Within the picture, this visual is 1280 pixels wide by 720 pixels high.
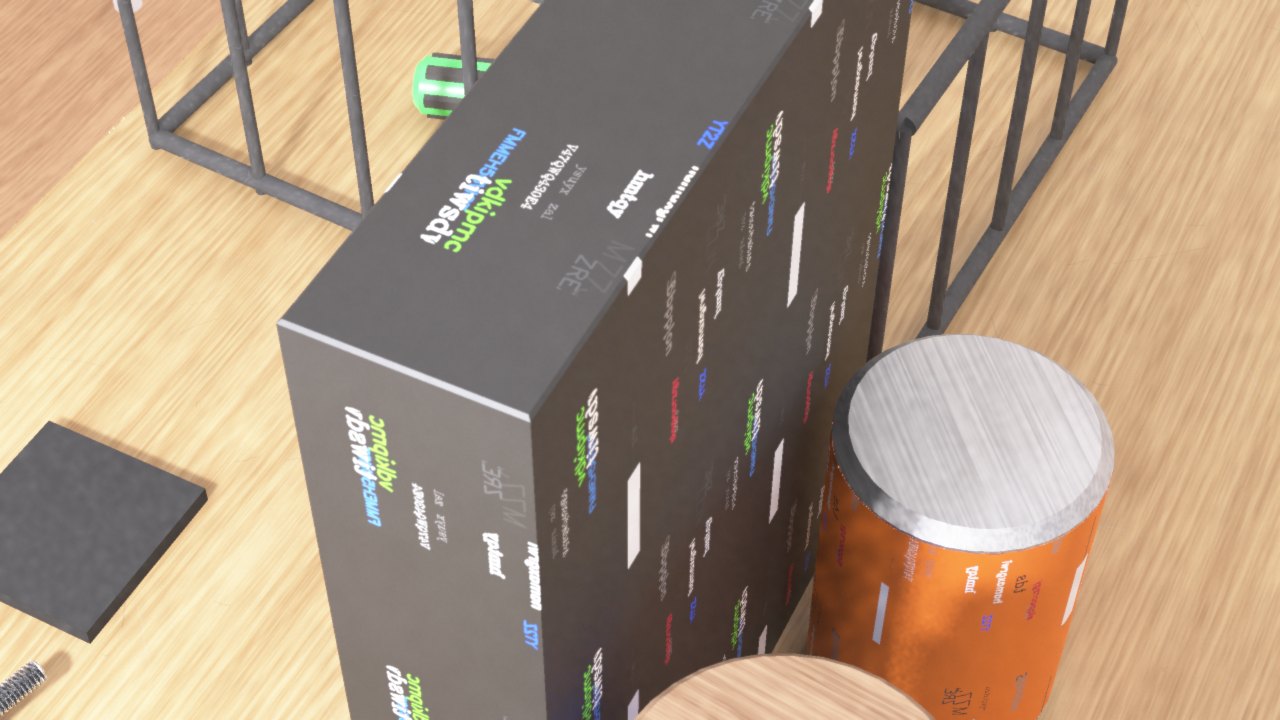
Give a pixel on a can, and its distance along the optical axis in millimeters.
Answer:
[959, 523], 521 millimeters

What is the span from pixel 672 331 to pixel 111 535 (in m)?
0.295

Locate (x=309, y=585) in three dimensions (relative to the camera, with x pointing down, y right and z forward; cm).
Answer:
(7.0, -10.2, 64.1)

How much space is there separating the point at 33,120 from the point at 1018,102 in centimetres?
151.7

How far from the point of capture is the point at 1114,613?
25.03 inches

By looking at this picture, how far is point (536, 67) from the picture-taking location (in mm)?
414

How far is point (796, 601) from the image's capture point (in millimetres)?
633

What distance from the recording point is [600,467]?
400 millimetres

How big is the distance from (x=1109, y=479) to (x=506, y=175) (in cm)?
21.4

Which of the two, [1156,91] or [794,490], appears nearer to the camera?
[794,490]

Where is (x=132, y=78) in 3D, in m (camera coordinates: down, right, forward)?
(-0.280, -0.505, 2.060)

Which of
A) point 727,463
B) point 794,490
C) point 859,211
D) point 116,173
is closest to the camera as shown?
point 727,463

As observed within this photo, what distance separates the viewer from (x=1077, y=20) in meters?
0.724

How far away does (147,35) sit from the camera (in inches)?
82.83

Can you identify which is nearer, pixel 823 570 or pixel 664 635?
pixel 664 635

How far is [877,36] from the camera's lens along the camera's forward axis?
0.485 meters

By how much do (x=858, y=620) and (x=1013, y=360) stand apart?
8.2 centimetres

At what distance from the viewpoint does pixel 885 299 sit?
622mm
